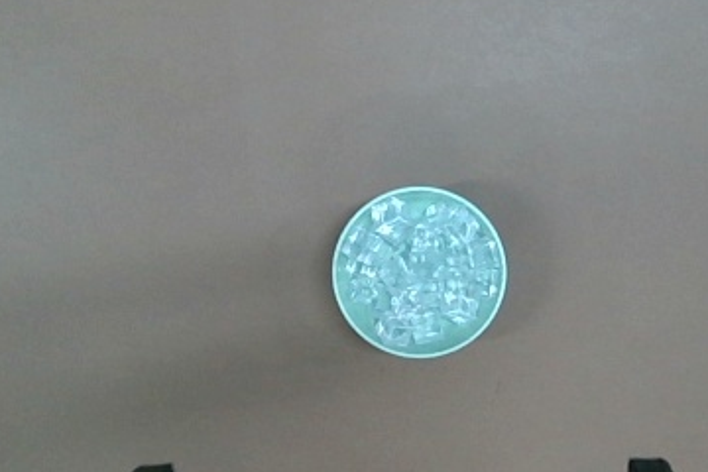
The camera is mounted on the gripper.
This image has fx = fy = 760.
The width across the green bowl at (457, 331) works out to 13 cm.
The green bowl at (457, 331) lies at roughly 60 cm from the camera.
